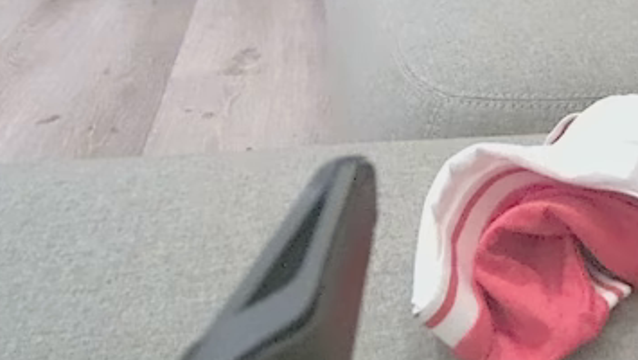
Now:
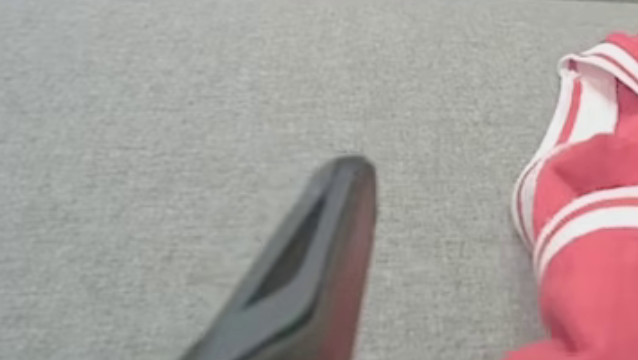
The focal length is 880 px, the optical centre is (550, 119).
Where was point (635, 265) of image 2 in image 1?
moved
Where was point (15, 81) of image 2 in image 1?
out of view
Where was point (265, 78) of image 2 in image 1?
[179, 249]
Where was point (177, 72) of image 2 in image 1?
[97, 252]
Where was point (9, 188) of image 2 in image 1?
out of view
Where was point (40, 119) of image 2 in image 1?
out of view
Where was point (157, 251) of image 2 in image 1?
out of view
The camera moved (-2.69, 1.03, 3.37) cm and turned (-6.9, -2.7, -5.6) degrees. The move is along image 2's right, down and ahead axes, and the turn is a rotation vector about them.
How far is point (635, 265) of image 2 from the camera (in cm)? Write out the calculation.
Same point in image 1: it moved, so can't triangulate
Depth ≈ 18.4 cm
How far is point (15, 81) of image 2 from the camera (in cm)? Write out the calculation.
Same point in image 1: out of view, so can't triangulate
Depth ≈ 29.1 cm
